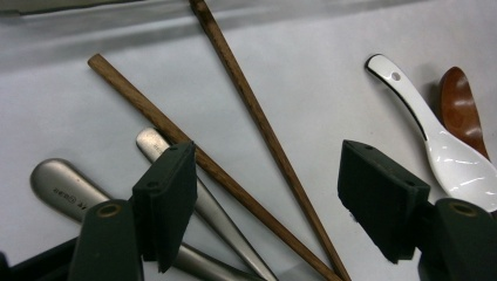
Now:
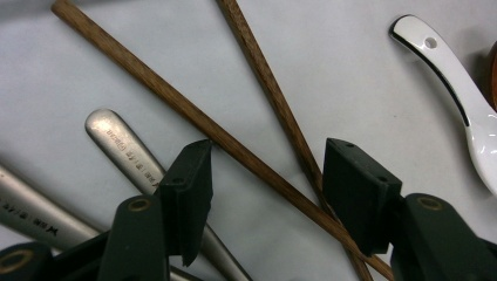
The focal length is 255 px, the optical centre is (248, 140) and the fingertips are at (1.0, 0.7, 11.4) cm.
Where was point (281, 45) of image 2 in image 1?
[284, 77]
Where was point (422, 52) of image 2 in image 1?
[389, 82]
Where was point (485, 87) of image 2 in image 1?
[437, 109]
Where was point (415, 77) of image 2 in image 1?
[385, 102]
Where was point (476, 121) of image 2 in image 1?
[432, 136]
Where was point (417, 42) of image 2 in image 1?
[386, 75]
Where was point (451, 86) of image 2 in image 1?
[412, 109]
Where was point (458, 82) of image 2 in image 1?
[417, 106]
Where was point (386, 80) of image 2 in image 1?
[363, 104]
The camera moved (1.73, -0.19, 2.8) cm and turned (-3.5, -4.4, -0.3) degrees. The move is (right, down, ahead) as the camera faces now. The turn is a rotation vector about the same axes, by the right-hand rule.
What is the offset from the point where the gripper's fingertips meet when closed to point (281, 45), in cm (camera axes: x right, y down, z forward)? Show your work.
In image 1: (284, 77)
Lens distortion: small
With the camera's turn undone = (284, 77) rotated by (3.5, 4.4, 0.3) degrees = (305, 59)
Disparity in x = 305 − 281 = 24 px
Pixels from centre = 305 − 248 = 57 px
Depth = (focal length × move right − pixels from centre × move ahead) ÷ disparity = (255 × 1.73 − 57 × 2.8) ÷ 24 = (441.15 − 159.6) ÷ 24 = 281.55 ÷ 24 = 11.7 cm
Right of the camera = (x − centre x) × depth ÷ focal length = (281 − 248) × 11.7 ÷ 255 = 1.5 cm
Down from the camera = (y − centre y) × depth ÷ focal length = (45 − 140) × 11.7 ÷ 255 = -4.4 cm
Offset = (right, down, depth) − fingertips = (1.5, -4.4, 11.7) − (1.0, 0.7, 11.4) = (0.5, -5.1, 0.3) cm
Between the fingers? no
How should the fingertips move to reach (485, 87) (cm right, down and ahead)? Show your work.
In image 1: (437, 109)
Lens distortion: small
With the camera's turn undone = (437, 109) rotated by (3.5, 4.4, 0.3) degrees = (472, 92)
Disparity in x = 472 − 485 = -13 px
Pixels from centre = 472 − 248 = 224 px
Depth = (focal length × move right − pixels from centre × move ahead) ÷ disparity = (255 × 1.73 − 224 × 2.8) ÷ (-13) = (441.15 − 627.2) ÷ (-13) = -186.05 ÷ (-13) = 14.3 cm
Right of the camera ≈ 13.5 cm
Down from the camera ≈ -3.0 cm
Offset = (right, down, depth) − fingertips = (13.5, -3.0, 14.3) − (1.0, 0.7, 11.4) = (12.5, -3.7, 2.9) cm
Between the fingers? no
